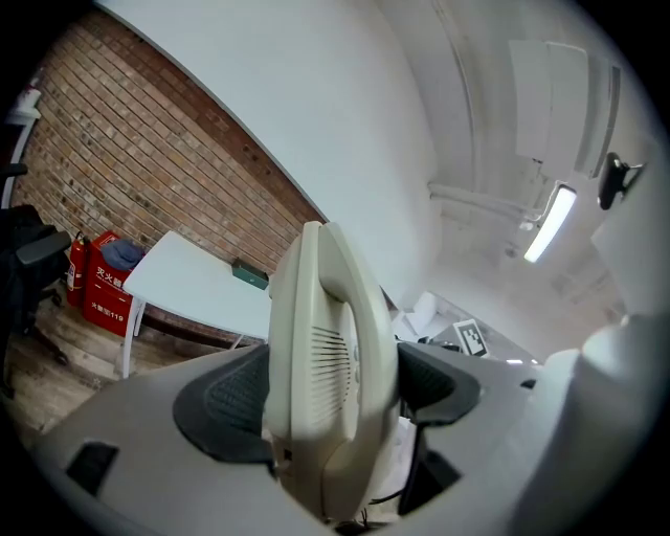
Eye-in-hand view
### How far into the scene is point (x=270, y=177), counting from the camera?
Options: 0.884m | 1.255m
0.884m

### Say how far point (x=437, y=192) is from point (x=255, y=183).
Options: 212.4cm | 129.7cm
212.4cm

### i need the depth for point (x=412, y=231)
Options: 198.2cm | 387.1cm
198.2cm

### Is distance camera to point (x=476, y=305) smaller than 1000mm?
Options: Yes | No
No

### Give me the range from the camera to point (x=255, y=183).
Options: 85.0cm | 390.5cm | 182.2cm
85.0cm

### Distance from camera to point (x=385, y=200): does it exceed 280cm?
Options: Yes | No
No

